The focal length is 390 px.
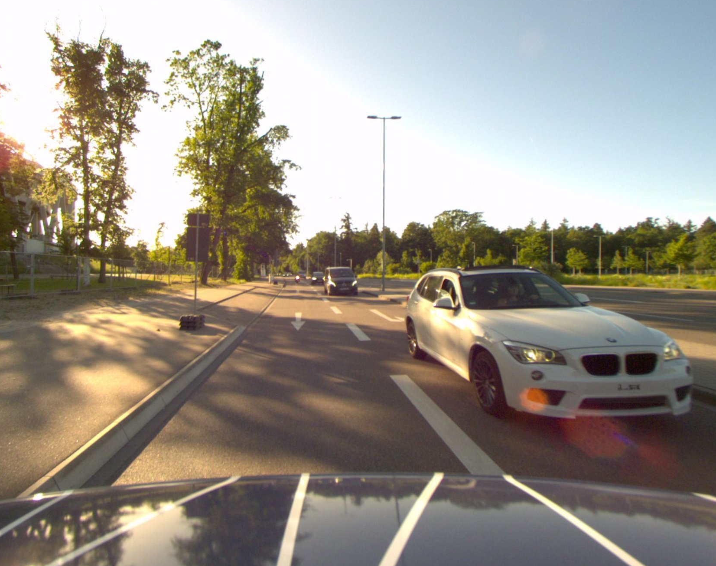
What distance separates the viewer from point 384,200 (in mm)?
27832

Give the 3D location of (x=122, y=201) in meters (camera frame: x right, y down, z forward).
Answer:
(-20.00, -6.90, 30.90)

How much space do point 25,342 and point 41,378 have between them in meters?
3.44

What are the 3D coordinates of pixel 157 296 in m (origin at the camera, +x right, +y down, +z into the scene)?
(-10.99, 0.77, 20.31)

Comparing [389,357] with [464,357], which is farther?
[389,357]

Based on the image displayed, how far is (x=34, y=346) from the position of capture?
7.16 metres

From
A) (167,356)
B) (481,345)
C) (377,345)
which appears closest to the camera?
(481,345)

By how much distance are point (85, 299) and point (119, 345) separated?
12.3 metres

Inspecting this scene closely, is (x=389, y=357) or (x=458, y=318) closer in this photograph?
(x=458, y=318)

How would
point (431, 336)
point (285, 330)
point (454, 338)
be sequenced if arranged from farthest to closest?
point (285, 330)
point (431, 336)
point (454, 338)

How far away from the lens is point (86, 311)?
12923mm

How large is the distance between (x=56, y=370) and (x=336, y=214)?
5278 centimetres

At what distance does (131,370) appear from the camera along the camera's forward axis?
590 centimetres

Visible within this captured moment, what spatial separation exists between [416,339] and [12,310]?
13697 millimetres

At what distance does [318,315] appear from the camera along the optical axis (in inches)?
599

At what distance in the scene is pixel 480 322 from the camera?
206 inches

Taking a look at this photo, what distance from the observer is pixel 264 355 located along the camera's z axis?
26.2ft

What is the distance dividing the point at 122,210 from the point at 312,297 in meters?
19.3

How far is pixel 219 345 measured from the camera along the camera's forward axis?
8238mm

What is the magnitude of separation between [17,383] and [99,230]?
26430 millimetres

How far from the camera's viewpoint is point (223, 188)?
3287 cm

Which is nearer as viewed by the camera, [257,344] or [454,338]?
[454,338]

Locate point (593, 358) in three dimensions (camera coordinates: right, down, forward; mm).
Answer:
(2358, 763, 4405)
